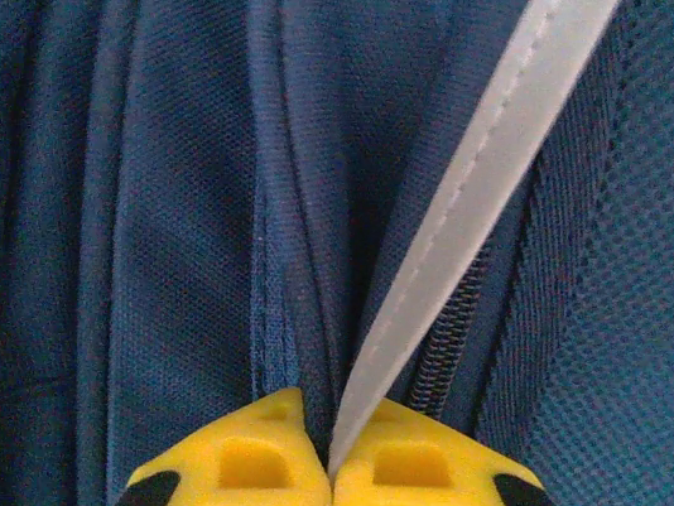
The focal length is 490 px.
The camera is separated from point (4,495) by 0.126 m.
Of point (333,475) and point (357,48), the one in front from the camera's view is point (333,475).
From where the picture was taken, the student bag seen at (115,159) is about 0.108 m away.
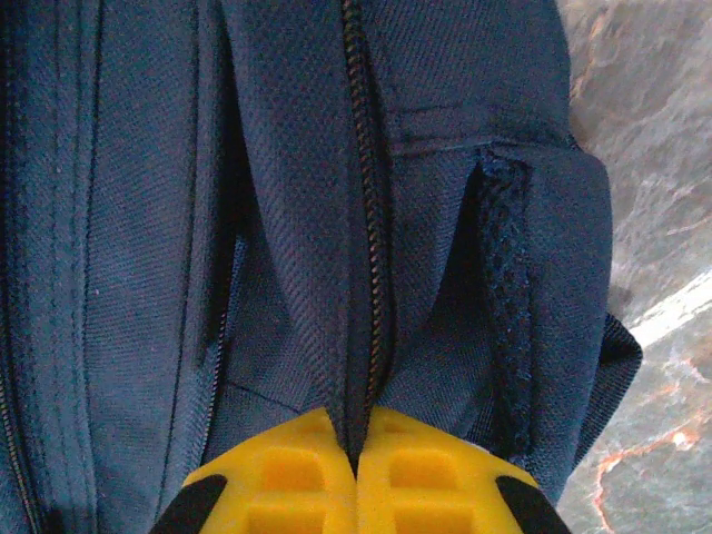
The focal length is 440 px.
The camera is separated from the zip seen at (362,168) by 0.087 m.
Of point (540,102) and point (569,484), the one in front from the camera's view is point (540,102).
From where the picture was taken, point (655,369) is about 0.131 m away.
